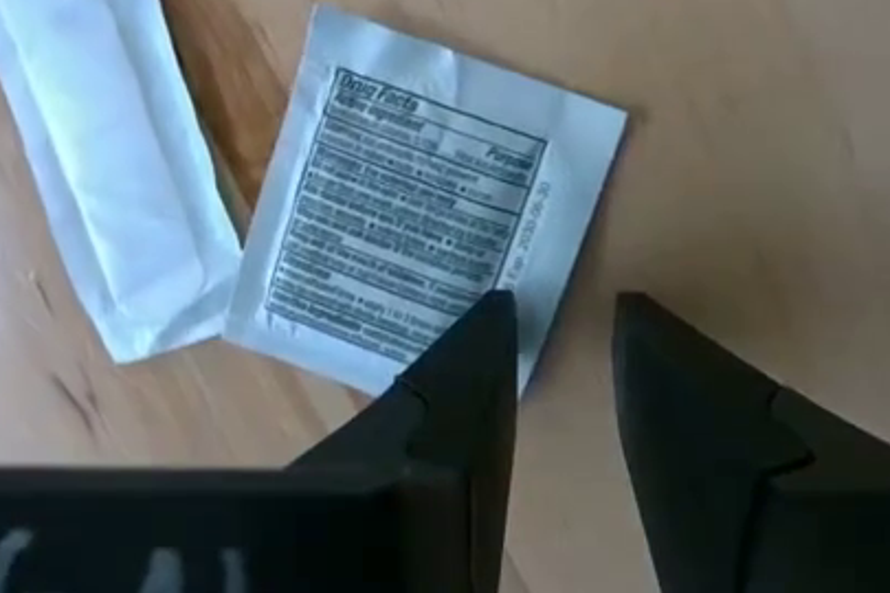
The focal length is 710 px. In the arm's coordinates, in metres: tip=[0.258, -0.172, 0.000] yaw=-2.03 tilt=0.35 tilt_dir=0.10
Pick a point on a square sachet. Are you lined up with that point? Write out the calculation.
Square sachet: pixel (423, 214)
Going straight down, the gripper lands at: (574, 334)
Error right in the image ≈ -0.024 m
Error up in the image ≈ 0.018 m
Image right, in the arm's axes = (cos(yaw), sin(yaw)) = (cos(-2.03), sin(-2.03)) = (-0.443, -0.896)
Image up, in the arm's axes = (-sin(yaw), cos(yaw)) = (0.896, -0.443)
Move = error right * image right + error up * image up = -0.024 * (-0.443, -0.896) + 0.018 * (0.896, -0.443) = (0.027, 0.014) m
Goal = tip + move = (0.258, -0.172) + (0.027, 0.014) = (0.285, -0.158) m
Distance to move = sqrt(0.027^2 + 0.014^2) = 0.030 m
Lined up (within 0.02 m)? 0.030 >= 0.02, so no
